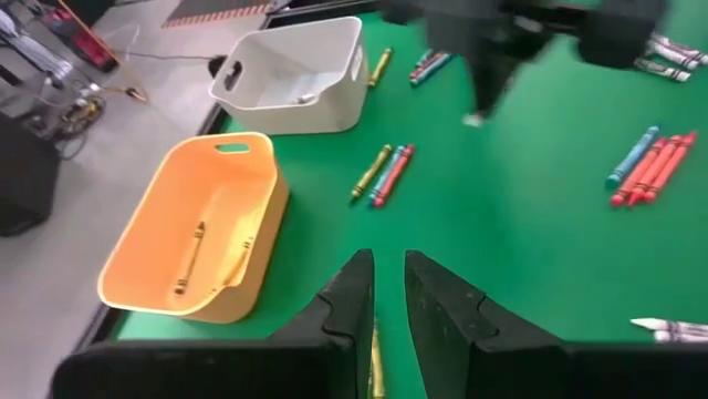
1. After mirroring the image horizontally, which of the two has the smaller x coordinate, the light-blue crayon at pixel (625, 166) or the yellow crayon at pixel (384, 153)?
the light-blue crayon
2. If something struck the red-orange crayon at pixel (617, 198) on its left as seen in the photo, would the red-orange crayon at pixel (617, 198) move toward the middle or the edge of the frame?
the edge
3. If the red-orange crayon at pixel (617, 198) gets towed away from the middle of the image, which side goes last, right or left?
left
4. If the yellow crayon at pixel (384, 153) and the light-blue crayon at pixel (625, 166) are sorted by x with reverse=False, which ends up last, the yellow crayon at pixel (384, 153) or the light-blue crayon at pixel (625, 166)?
the light-blue crayon
